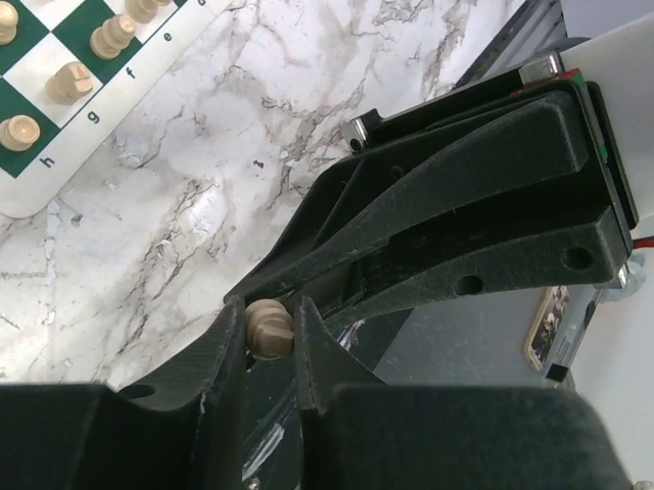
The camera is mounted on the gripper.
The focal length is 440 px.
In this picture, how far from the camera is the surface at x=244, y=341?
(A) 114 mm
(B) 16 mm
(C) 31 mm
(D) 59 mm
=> (A) 114 mm
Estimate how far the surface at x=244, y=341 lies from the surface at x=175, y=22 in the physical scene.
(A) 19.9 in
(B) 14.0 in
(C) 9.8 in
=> (C) 9.8 in
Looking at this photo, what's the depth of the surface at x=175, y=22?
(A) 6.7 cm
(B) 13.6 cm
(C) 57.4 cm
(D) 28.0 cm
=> (D) 28.0 cm
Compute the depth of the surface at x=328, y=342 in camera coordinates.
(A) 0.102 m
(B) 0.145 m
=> (A) 0.102 m
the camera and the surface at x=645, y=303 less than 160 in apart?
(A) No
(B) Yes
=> (B) Yes
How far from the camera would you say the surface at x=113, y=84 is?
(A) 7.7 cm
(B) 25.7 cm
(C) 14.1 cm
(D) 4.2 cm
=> (B) 25.7 cm
